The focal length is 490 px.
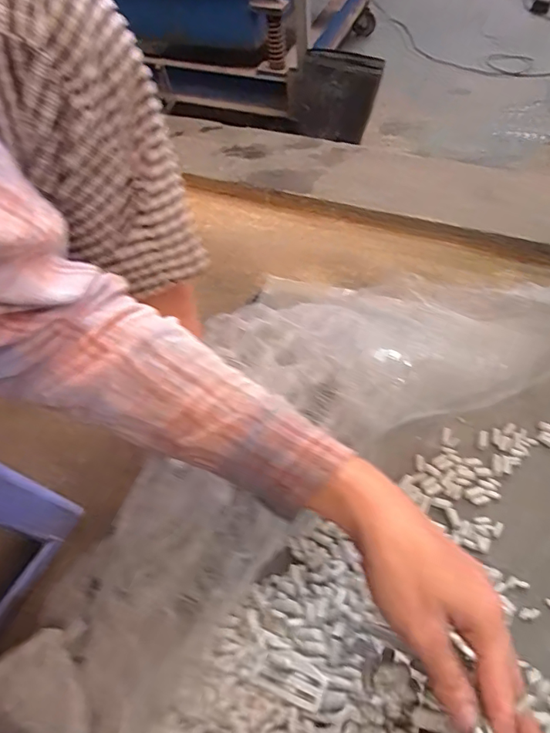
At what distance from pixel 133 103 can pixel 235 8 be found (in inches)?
42.72

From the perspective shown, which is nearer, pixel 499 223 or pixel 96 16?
pixel 96 16

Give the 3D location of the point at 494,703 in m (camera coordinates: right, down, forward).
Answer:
(0.111, 0.165, 0.251)

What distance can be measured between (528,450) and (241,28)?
45.95 inches

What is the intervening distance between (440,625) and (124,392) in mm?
204

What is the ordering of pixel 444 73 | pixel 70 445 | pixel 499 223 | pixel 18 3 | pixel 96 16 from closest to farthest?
pixel 18 3 < pixel 96 16 < pixel 70 445 < pixel 499 223 < pixel 444 73

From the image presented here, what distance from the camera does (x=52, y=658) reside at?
424 mm

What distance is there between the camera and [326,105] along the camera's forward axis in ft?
3.589

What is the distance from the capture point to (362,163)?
3.222ft

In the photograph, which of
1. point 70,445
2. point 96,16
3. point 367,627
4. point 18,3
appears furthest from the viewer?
point 70,445

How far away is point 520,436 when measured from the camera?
0.525m

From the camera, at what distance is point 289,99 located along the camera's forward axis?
1199mm

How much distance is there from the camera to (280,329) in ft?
1.465

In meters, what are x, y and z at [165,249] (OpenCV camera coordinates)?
(-0.070, -0.081, 0.333)

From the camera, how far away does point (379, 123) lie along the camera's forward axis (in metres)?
1.413

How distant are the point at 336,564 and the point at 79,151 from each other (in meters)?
0.395

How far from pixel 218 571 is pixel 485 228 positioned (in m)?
0.753

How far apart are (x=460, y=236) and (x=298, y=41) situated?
0.621m

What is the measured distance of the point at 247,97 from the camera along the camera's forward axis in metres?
1.263

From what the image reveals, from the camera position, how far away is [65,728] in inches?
16.18

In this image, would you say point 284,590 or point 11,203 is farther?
point 284,590

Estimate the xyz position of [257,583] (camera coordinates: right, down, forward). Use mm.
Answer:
(-11, 194, 476)

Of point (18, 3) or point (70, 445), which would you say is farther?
point (70, 445)
